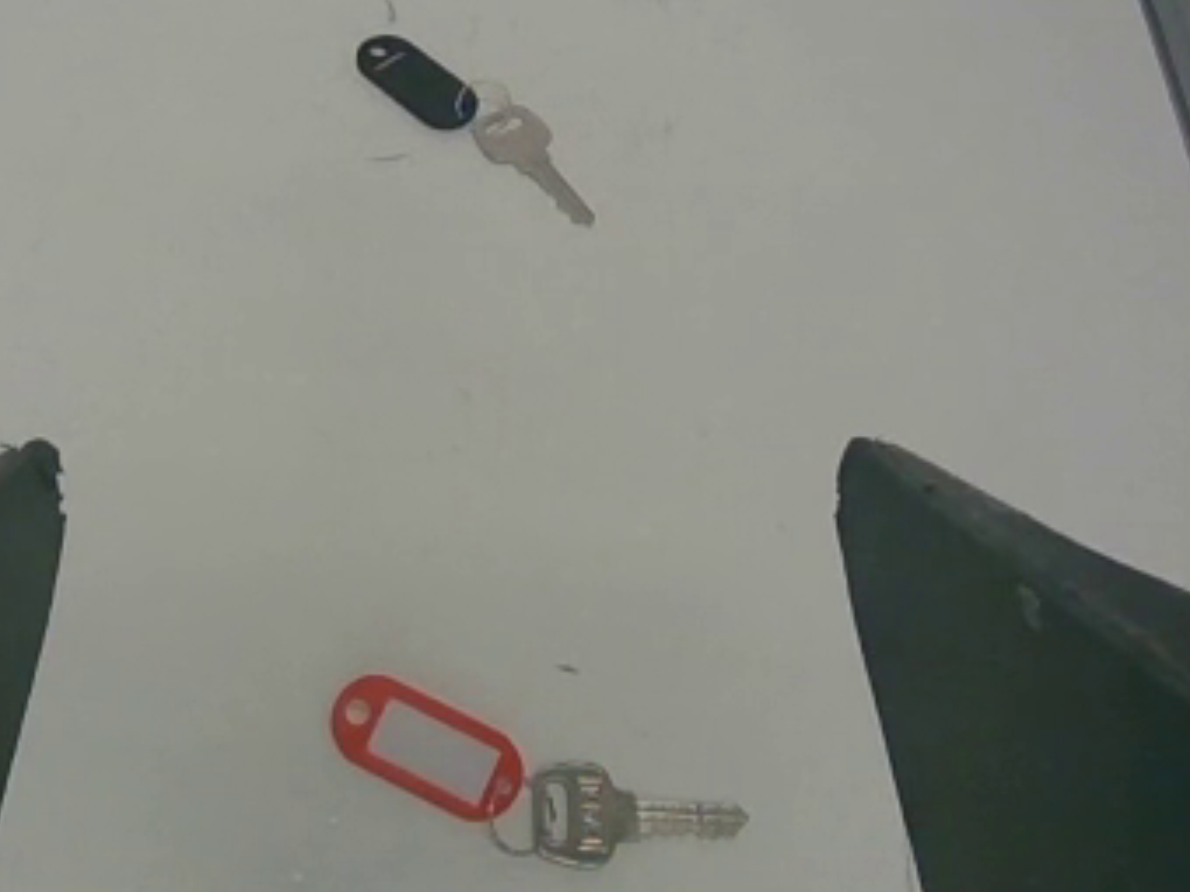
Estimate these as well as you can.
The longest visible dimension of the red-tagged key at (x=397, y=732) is 48 millimetres.
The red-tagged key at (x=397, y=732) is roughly 21 millimetres across.
